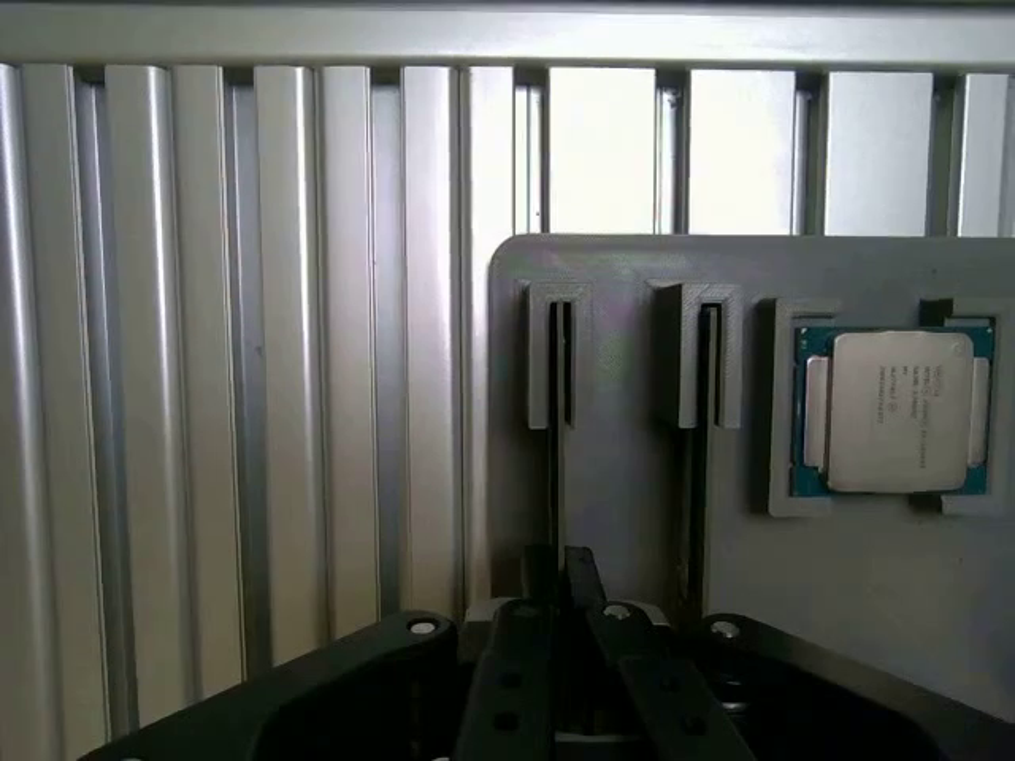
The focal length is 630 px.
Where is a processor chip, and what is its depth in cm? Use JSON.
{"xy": [900, 403], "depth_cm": 15.7}
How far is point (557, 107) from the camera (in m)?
0.172
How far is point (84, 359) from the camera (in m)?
0.174
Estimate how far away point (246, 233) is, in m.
0.174
